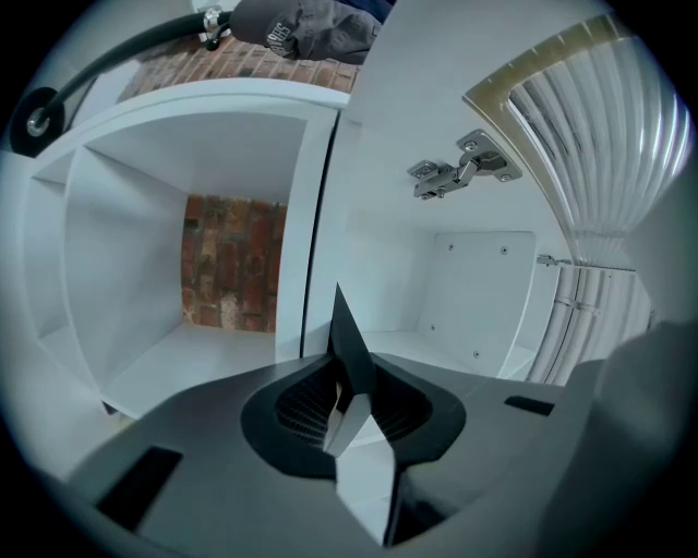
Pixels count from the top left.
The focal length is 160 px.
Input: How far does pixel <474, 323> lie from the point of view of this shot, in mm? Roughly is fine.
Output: ~287 mm
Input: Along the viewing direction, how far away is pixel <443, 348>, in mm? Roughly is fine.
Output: ~351 mm
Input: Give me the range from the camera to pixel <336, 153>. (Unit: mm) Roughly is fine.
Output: ~85 mm
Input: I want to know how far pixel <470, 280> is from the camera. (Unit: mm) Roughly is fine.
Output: ~311 mm
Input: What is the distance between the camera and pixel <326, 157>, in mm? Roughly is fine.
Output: ~87 mm
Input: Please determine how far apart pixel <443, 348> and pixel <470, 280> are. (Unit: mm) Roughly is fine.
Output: ~174 mm
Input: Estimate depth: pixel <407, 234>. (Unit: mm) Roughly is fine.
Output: ~391 mm
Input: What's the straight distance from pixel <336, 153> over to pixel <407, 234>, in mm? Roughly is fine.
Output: ~342 mm
